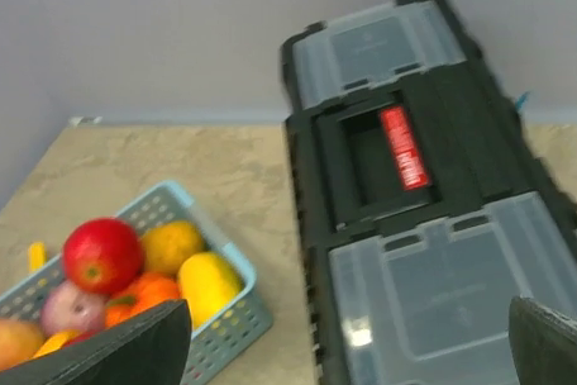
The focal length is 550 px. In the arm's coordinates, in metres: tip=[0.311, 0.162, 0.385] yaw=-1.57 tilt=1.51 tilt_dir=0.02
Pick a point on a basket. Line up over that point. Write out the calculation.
Basket: at (229, 332)
Where the gripper would land: below the picture
Error right in the picture ≈ -0.197 m
Error up in the picture ≈ 0.186 m
Picture right, in the arm's axes = (cos(yaw), sin(yaw)) = (cos(-1.57), sin(-1.57)) = (0.001, -1.000)
Picture up, in the arm's axes = (-sin(yaw), cos(yaw)) = (1.000, 0.001)
Move = error right × picture right + error up × picture up = -0.197 × (0.001, -1.000) + 0.186 × (1.000, 0.001) = (0.186, 0.197) m
New position = tip + move = (0.311, 0.162) + (0.186, 0.197) = (0.497, 0.359) m
Distance to move = √(0.186² + 0.197²) = 0.271 m
Lined up before moving (within 0.02 m)? 0.271 ≥ 0.02, so no
